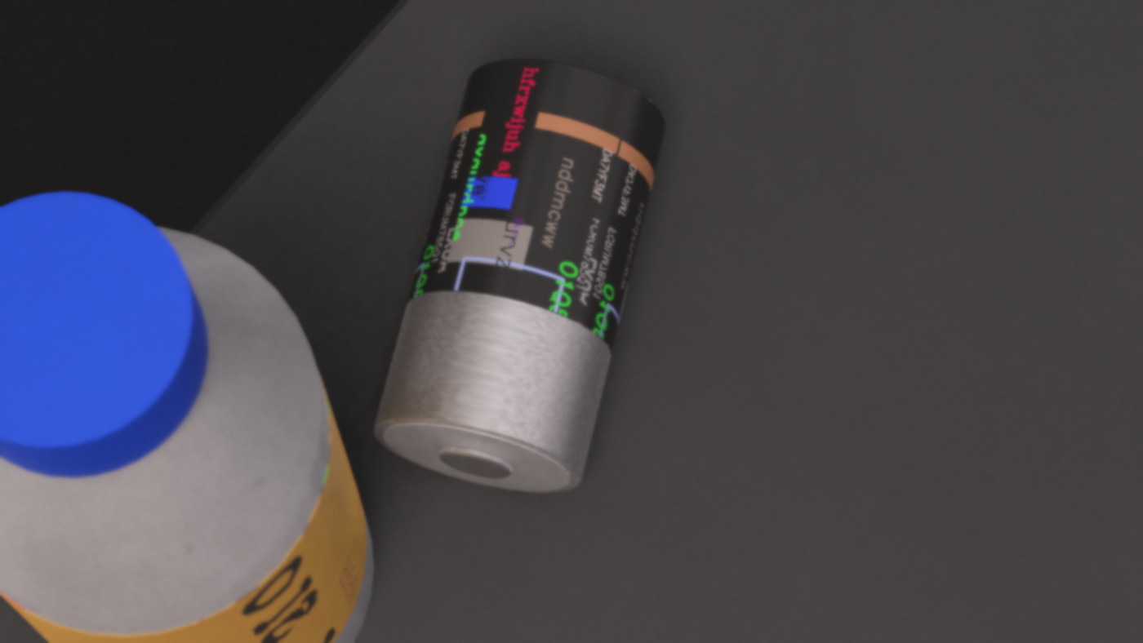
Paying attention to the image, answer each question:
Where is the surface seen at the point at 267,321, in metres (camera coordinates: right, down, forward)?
(-0.038, 0.000, 0.310)

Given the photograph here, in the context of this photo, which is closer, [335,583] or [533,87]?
[335,583]

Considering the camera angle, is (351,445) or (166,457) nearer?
(166,457)

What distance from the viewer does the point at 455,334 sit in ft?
1.23

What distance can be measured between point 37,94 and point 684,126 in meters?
0.45

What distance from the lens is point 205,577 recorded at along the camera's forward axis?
305 millimetres

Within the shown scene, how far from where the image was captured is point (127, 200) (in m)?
0.94

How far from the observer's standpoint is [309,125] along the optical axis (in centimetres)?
42.0

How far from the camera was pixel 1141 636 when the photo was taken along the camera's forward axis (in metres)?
0.39

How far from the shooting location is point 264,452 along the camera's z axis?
11.93 inches

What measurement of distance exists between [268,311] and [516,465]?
0.08 m

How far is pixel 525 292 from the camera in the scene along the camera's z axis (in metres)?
0.38

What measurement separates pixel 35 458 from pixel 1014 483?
0.18 metres

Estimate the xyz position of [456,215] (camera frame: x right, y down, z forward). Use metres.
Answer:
(-0.018, -0.016, 0.384)

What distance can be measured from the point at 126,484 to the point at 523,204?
10.8 centimetres

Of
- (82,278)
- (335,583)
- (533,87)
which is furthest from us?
(533,87)

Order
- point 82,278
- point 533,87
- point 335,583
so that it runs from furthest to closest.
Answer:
point 533,87
point 335,583
point 82,278

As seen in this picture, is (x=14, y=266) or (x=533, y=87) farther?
(x=533, y=87)

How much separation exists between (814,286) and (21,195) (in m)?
0.51

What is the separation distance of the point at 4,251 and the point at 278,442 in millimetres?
44

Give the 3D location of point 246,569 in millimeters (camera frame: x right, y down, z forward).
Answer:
(-40, 31, 310)

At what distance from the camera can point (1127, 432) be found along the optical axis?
0.40 meters

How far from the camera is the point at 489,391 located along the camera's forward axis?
37.1 centimetres
